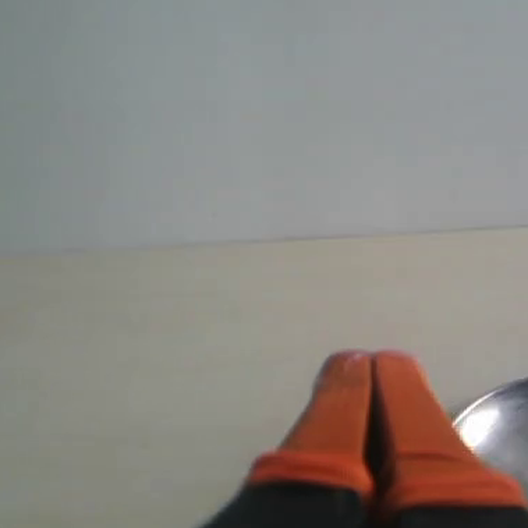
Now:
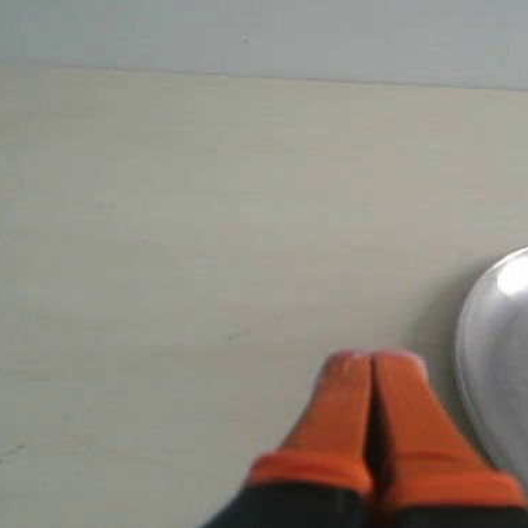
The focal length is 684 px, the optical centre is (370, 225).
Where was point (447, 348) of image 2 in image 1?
hidden
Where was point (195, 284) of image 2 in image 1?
[172, 473]
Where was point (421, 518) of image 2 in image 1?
on the gripper
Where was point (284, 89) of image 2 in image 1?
[249, 256]
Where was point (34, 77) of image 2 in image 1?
[10, 273]
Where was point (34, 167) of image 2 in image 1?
[12, 367]
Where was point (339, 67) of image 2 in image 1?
[299, 229]
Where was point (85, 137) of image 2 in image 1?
[61, 329]
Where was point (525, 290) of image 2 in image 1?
[489, 439]
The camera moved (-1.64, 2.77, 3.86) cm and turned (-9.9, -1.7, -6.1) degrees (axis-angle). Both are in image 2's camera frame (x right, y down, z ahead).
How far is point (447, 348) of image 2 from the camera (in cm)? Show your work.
Same point in image 1: hidden, so can't triangulate
Depth by eye ≈ 37.5 cm
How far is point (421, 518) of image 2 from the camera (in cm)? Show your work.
Same point in image 1: it moves with the camera, so can't triangulate
Depth by eye ≈ 7.1 cm
